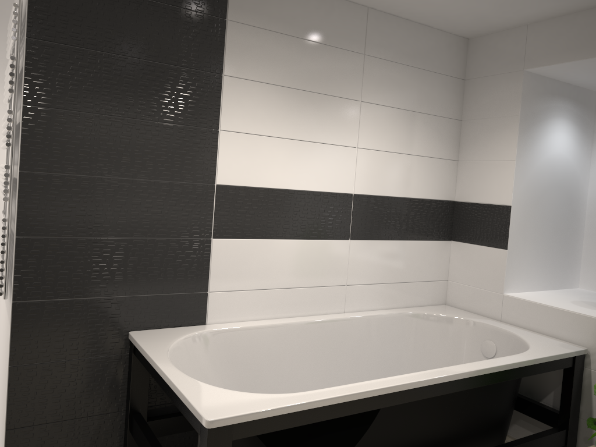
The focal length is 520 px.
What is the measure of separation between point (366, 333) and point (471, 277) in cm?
86

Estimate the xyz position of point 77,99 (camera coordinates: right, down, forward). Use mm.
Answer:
(-976, -474, 2280)

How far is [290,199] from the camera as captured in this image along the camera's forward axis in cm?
289

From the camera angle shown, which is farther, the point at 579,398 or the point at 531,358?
the point at 579,398

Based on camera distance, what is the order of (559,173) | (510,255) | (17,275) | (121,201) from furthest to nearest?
(559,173)
(510,255)
(121,201)
(17,275)

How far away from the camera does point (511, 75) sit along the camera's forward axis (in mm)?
3257

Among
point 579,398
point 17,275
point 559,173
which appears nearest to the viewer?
point 17,275

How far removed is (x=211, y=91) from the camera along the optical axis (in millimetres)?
2606

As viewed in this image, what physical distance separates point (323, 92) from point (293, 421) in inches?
71.8

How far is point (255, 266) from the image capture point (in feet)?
9.22

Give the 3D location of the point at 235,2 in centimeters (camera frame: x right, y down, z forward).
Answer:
(-32, -104, 264)

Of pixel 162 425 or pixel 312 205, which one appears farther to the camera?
pixel 312 205

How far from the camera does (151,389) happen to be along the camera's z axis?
8.38 feet

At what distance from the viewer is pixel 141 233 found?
2472 millimetres

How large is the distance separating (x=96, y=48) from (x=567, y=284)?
3316 millimetres

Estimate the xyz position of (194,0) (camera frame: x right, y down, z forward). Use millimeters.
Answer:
(-506, -1010, 2525)

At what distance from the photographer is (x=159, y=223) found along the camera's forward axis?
2513 millimetres

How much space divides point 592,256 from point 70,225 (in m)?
3.36

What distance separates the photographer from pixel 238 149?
271 cm

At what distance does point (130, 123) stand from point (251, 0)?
0.92 m

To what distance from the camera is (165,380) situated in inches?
77.4

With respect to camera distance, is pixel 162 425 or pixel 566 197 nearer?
pixel 162 425

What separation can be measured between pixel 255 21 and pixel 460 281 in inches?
84.9
